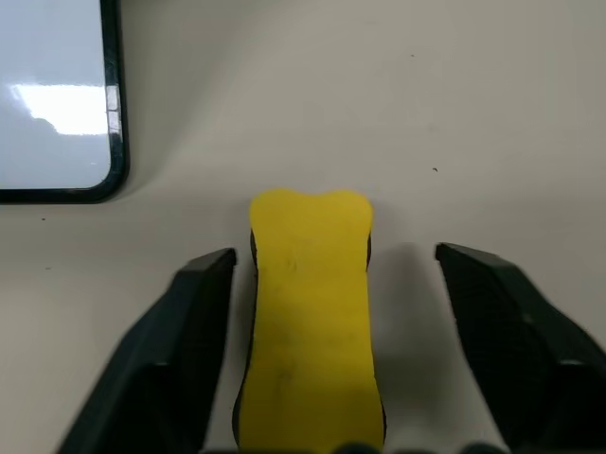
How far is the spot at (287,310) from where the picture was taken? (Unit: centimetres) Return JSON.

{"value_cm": 9.2}

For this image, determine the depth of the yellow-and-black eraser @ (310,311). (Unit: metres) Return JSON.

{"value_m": 0.091}

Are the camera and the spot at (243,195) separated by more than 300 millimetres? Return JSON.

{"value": false}

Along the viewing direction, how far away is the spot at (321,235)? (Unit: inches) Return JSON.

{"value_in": 3.9}

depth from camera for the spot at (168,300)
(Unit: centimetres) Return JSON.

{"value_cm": 6.9}

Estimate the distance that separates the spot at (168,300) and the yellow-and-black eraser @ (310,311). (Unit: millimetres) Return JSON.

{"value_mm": 36}

